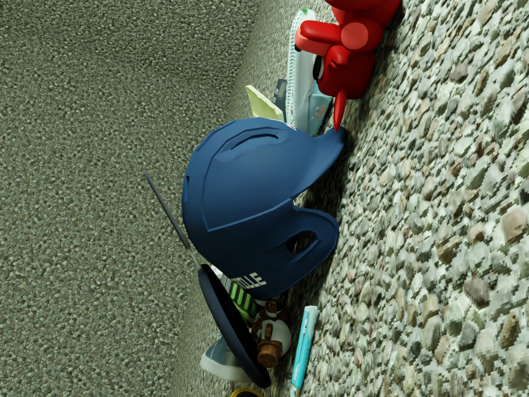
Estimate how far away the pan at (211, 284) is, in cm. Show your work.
Edges: (148, 174), (260, 387)
Physical size across the line of sight ≈ 34.2 cm
Size in the image = √((260 - 148)² + (387 - 174)²) = 241 px
Focal length ≈ 510 px
Distance from the camera = focal length · physical size / size in the image = 510 · 34.2 / 241 = 72.4 cm
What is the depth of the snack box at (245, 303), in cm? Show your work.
Edges: (219, 275), (265, 305)
Physical size across the line of sight ≈ 9.4 cm
Size in the image = √((265 - 219)² + (305 - 275)²) = 55 px
Distance from the camera = focal length · physical size / size in the image = 510 · 9.4 / 55 = 87.2 cm
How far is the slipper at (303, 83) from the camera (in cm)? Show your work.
Edges: (313, 11), (307, 133)
Physical size across the line of sight ≈ 20.3 cm
Size in the image = √((313 - 307)² + (133 - 11)²) = 122 px
Distance from the camera = focal length · physical size / size in the image = 510 · 20.3 / 122 = 84.9 cm
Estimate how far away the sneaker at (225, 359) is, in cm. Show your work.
Edges: (220, 336), (250, 382)
Physical size across the line of sight ≈ 10.1 cm
Size in the image = √((250 - 220)² + (382 - 336)²) = 55 px
Distance from the camera = focal length · physical size / size in the image = 510 · 10.1 / 55 = 93.7 cm
